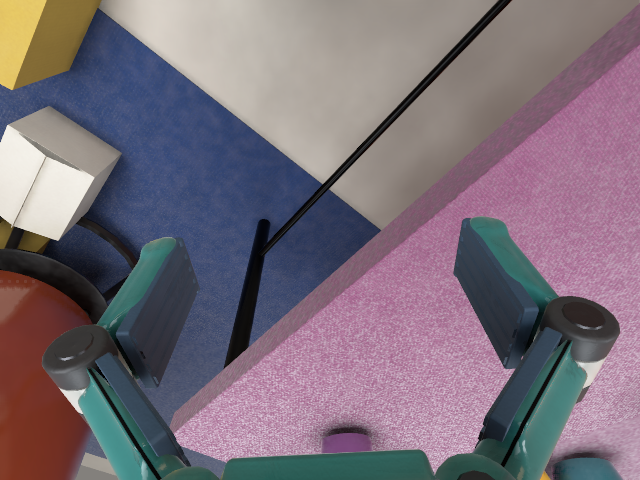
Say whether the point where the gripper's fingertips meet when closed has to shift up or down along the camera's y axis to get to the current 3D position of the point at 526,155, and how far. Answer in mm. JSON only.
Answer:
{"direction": "up", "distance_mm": 100}

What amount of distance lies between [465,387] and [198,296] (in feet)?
4.088

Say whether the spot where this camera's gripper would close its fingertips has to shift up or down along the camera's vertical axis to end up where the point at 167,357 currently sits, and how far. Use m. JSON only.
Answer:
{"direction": "down", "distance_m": 0.031}

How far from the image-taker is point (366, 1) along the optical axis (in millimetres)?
1027

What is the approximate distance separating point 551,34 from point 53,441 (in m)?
1.703

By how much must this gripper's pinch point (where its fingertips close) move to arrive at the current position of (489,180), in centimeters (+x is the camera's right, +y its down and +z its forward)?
(19.7, -7.5, 30.0)

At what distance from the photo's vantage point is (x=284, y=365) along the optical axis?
626 millimetres

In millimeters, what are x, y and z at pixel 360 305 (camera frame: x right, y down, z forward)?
(60, 96, 549)

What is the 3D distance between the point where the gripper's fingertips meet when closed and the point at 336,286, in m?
0.426

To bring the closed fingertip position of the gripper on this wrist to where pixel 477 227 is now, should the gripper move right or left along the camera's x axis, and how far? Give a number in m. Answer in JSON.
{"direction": "right", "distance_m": 0.050}

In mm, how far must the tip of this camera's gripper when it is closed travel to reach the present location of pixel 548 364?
77

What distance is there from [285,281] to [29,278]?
0.869 metres

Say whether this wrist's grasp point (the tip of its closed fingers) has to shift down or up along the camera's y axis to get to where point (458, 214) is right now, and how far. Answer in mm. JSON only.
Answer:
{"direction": "up", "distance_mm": 37}

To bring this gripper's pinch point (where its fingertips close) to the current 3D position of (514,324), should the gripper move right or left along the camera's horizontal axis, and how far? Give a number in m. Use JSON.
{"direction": "right", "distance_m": 0.050}

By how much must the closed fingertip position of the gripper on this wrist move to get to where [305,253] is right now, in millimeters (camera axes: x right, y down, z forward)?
(-60, 49, 1368)

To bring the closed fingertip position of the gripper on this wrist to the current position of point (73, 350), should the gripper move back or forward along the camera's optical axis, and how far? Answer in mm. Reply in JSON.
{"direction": "back", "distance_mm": 47}

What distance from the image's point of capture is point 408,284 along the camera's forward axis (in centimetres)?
52.7

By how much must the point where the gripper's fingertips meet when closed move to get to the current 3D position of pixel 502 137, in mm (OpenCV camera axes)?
(216, -127, 307)

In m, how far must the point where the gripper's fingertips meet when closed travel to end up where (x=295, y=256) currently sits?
1.381

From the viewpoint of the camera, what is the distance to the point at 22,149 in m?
1.031
